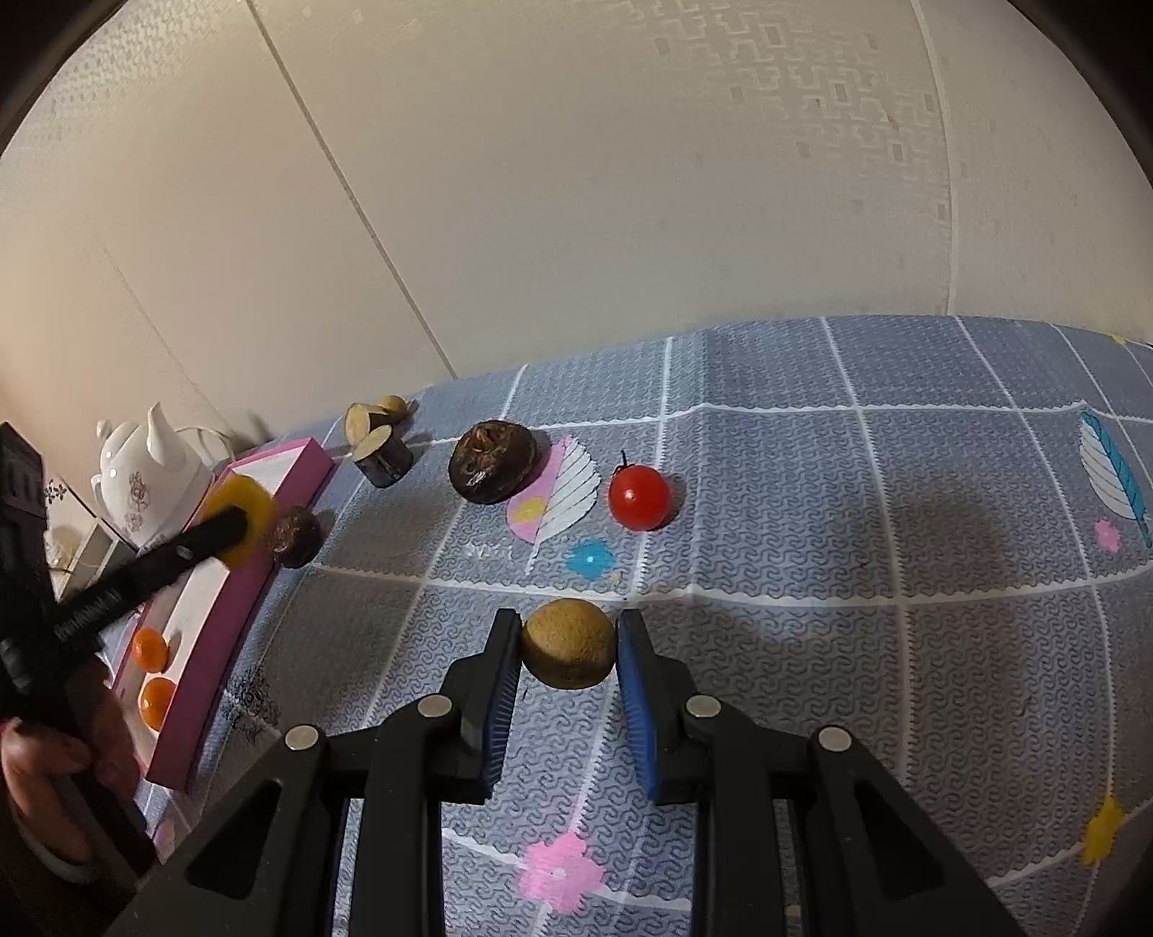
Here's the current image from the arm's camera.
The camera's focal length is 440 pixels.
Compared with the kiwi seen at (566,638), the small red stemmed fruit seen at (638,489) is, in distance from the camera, farther.
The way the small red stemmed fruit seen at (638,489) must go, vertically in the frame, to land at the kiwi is down.
